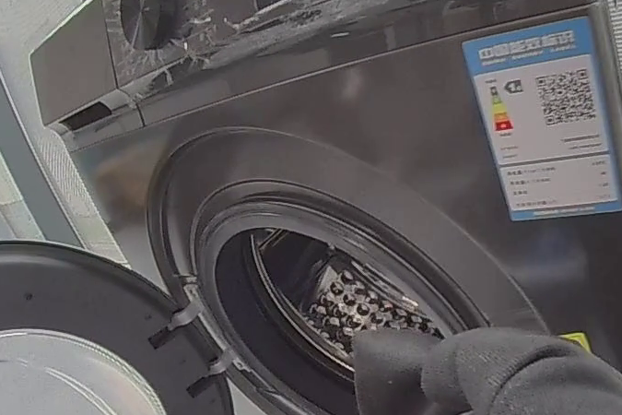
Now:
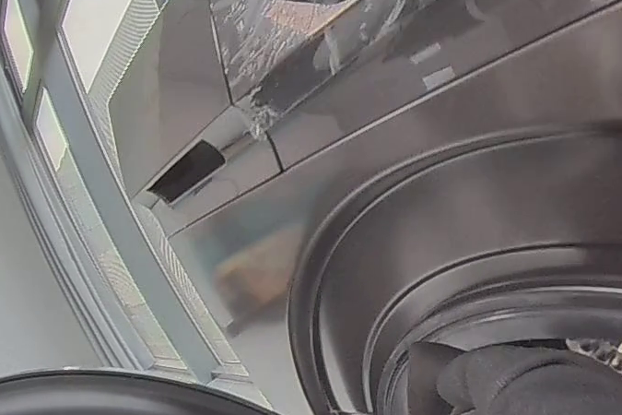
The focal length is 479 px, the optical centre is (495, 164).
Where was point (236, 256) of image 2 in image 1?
[109, 161]
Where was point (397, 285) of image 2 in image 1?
[209, 190]
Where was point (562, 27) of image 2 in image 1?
[259, 90]
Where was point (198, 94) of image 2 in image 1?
[94, 66]
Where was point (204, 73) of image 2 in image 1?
[99, 57]
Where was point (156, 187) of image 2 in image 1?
[65, 121]
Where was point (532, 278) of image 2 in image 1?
[264, 196]
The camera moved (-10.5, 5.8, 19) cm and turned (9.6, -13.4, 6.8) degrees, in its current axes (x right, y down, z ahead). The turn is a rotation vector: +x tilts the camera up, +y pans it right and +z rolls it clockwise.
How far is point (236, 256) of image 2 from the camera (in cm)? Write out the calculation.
Same point in image 1: (109, 161)
Lens distortion: too large to triangulate
Depth by eye ≈ 28.2 cm
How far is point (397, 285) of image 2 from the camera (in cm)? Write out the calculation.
Same point in image 1: (209, 190)
Lens distortion: too large to triangulate
Depth by eye ≈ 23.1 cm
